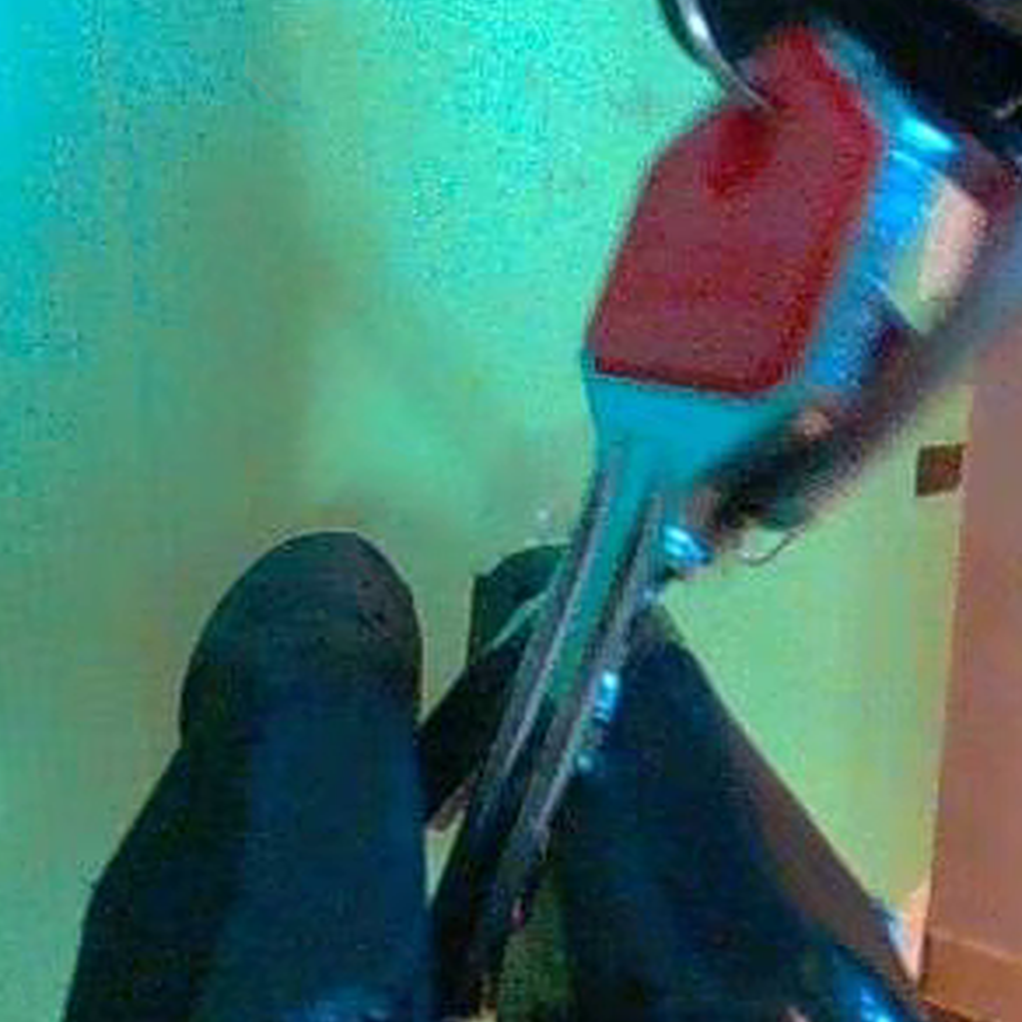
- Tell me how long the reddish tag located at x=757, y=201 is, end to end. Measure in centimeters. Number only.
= 1.9
